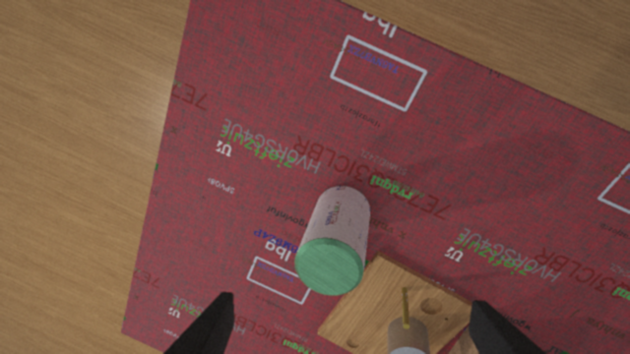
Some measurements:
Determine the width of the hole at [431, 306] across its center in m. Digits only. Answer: 0.028
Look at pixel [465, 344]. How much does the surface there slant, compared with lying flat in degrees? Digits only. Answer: 90
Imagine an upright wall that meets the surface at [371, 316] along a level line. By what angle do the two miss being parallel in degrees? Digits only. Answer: 90
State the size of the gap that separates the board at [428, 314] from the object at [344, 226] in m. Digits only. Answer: 0.040
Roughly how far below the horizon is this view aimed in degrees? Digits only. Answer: 64
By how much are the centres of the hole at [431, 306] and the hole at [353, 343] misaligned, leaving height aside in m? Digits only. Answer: 0.131
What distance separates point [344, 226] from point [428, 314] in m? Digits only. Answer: 0.219
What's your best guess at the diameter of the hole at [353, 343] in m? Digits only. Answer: 0.018
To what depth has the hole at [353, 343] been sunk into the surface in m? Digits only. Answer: 0.004
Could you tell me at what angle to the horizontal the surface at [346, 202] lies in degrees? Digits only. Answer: 90
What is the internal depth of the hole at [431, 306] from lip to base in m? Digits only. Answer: 0.007
